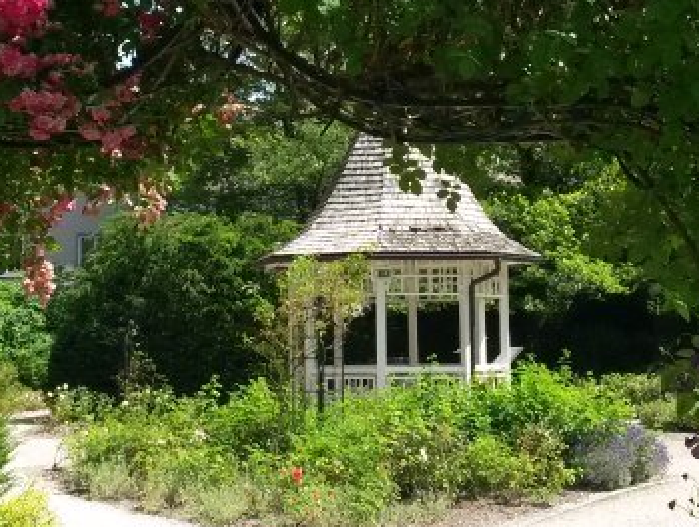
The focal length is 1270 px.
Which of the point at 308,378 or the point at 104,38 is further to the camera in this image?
the point at 308,378

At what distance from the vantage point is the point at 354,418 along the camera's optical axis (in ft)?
40.6

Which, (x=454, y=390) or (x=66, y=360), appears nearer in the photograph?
(x=454, y=390)

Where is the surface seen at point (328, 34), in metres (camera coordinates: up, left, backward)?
(0.53, 0.05, -2.94)

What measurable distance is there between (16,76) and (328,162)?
2427 cm

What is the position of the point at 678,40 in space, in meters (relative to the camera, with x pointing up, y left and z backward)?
(0.46, -0.69, -2.60)

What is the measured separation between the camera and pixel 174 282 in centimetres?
2173

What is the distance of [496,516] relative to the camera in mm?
10798

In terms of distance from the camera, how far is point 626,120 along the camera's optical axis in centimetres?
301

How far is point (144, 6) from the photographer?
9.96 feet

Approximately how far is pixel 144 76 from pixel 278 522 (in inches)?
312

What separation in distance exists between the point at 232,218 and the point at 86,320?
531cm

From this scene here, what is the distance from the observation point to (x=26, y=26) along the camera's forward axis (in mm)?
2959

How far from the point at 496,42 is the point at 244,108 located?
1040mm

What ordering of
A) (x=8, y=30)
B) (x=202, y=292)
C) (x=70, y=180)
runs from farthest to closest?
(x=202, y=292) > (x=70, y=180) > (x=8, y=30)

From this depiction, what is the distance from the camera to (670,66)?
8.70 feet

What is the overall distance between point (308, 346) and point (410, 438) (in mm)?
3128

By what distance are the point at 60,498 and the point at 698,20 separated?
11183mm

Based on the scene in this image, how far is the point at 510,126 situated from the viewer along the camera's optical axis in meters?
3.18

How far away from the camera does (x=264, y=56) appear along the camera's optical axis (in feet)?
10.4

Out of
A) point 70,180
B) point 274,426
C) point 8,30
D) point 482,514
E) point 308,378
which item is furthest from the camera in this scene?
point 308,378

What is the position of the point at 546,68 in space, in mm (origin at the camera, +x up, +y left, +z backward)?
(438, -442, -2821)
